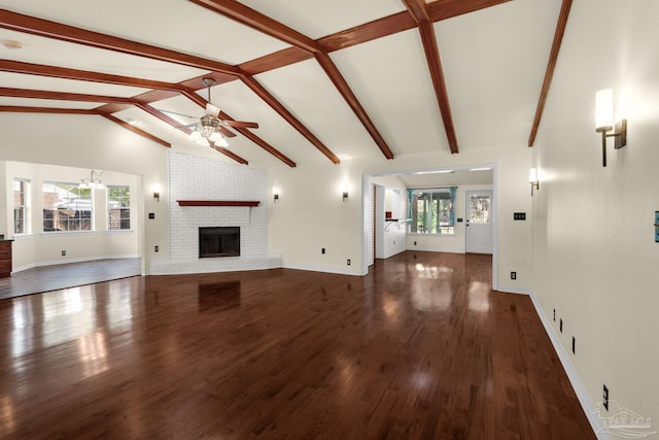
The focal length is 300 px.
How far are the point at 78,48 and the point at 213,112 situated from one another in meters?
1.39

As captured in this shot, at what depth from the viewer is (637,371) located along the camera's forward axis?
1333 mm

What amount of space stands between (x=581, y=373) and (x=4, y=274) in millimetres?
9218

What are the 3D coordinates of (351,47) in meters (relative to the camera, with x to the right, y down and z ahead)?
(0.24, -1.87, 3.26)

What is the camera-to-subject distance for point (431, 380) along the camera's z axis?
2.36 metres

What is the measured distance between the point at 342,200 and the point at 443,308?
10.2 ft

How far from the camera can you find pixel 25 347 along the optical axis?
2.93 metres

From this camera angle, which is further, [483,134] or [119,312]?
[483,134]

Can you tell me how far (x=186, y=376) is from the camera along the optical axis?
2.43 meters

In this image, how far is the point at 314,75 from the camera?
149 inches

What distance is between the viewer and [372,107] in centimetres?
436

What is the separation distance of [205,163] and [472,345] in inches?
249

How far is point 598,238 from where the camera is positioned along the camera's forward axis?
1843mm

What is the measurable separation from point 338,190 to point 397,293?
2598 millimetres

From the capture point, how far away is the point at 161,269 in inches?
252

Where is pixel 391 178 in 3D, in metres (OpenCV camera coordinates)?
(1.82, -1.20, 8.77)

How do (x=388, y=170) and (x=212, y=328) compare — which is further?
(x=388, y=170)

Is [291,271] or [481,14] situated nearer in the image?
[481,14]

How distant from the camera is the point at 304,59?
3477 millimetres

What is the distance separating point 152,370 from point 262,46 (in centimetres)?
336

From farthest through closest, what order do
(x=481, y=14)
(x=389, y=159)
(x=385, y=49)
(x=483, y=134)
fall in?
(x=389, y=159) > (x=483, y=134) > (x=385, y=49) > (x=481, y=14)

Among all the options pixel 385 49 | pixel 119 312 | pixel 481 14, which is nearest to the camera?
pixel 481 14

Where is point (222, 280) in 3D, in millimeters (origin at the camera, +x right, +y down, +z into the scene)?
(-2094, 1194, 5910)
